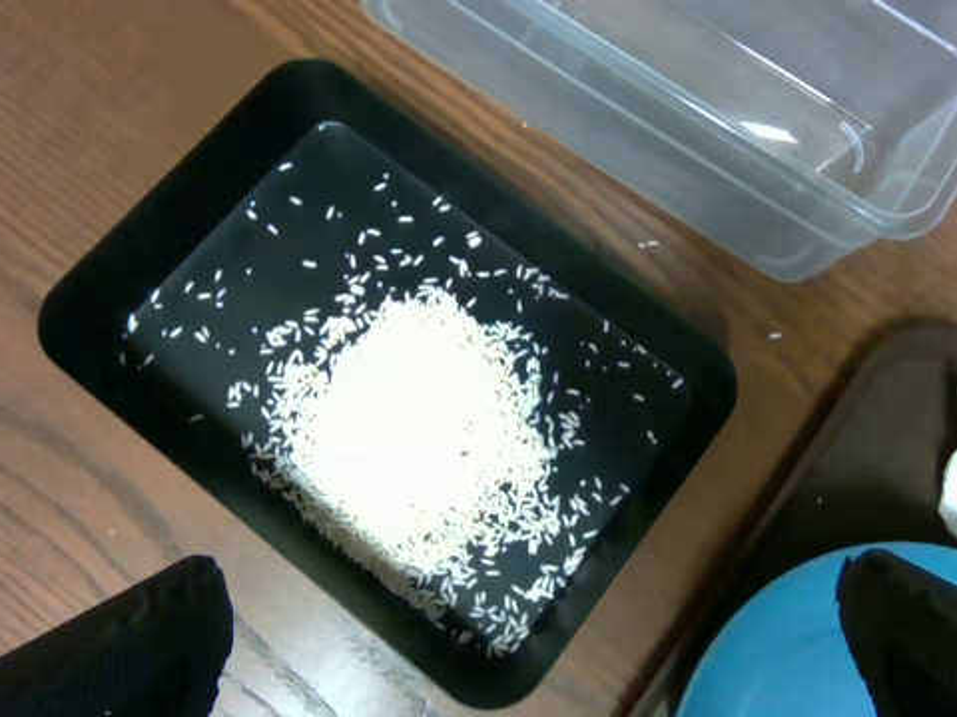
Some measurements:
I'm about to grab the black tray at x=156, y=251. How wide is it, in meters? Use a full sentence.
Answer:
For the black tray at x=156, y=251, the width is 0.200 m.
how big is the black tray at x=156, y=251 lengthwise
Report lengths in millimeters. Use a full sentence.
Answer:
The span of the black tray at x=156, y=251 along its longest direction is 280 mm.
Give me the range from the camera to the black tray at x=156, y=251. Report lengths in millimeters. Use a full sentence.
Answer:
From the lens, the black tray at x=156, y=251 is about 313 mm away.
